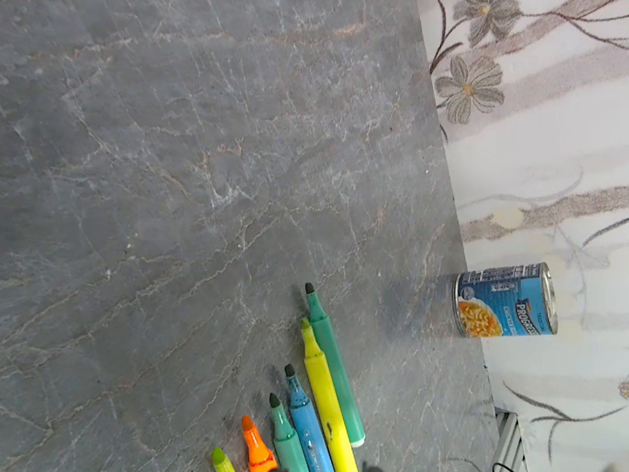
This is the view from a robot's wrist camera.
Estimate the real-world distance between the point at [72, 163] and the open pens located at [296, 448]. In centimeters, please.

19.2 cm

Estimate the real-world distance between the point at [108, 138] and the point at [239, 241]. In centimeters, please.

9.2 cm

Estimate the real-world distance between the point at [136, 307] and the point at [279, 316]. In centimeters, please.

10.3 cm

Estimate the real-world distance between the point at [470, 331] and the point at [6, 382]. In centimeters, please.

51.4 cm

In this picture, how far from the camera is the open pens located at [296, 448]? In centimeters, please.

26.2 cm

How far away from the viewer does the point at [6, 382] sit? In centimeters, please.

16.2 cm

